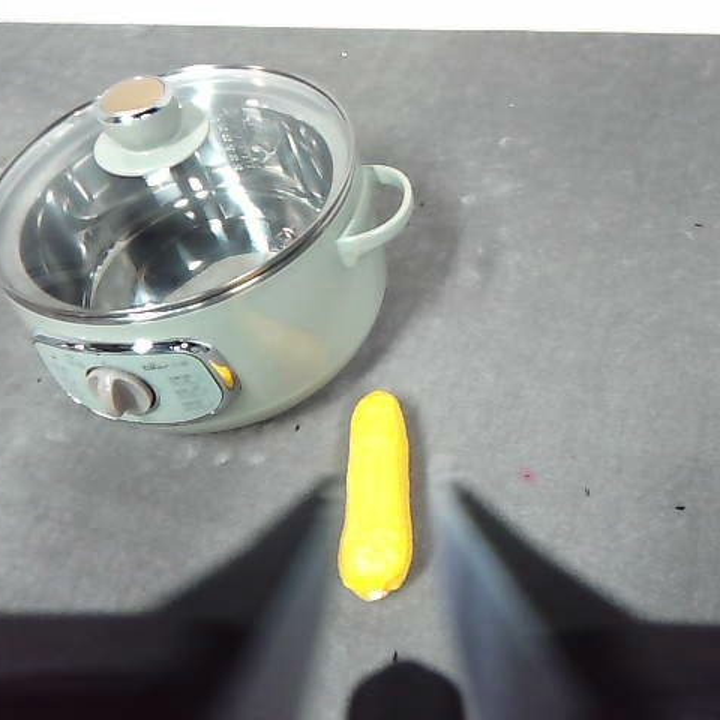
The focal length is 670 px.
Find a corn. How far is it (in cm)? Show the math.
Pixel: (378, 492)
Opposite edges: (372, 601), (386, 391)
Apparent span = √((386 − 372)² + (601 − 391)²) = 210 px
True span ≈ 13.1 cm
Depth = focal length × true span ÷ apparent span = 670 × 13.1 ÷ 210 = 41.8 cm
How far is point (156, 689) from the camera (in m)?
0.053
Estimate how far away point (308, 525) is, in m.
0.105
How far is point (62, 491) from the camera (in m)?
0.458
